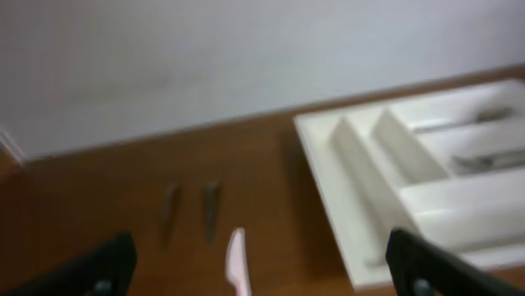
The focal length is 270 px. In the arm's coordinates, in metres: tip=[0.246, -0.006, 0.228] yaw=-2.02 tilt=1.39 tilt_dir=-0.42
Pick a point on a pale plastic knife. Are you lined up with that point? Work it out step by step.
Pale plastic knife: pixel (238, 278)
Where the gripper would land, going straight down: below the picture
Error right in the picture ≈ -0.065 m
Error up in the picture ≈ 0.112 m
Picture right, in the arm's axes = (cos(yaw), sin(yaw)) = (cos(-2.02), sin(-2.02)) = (-0.434, -0.901)
Picture up, in the arm's axes = (-sin(yaw), cos(yaw)) = (0.901, -0.434)
Move = error right × picture right + error up × picture up = -0.065 × (-0.434, -0.901) + 0.112 × (0.901, -0.434) = (0.129, 0.010) m
Target = tip + move = (0.246, -0.006) + (0.129, 0.010) = (0.375, 0.004) m
Distance to move = √(0.129² + 0.010²) = 0.129 m
Lined up (within 0.02 m)? 0.129 ≥ 0.02, so no
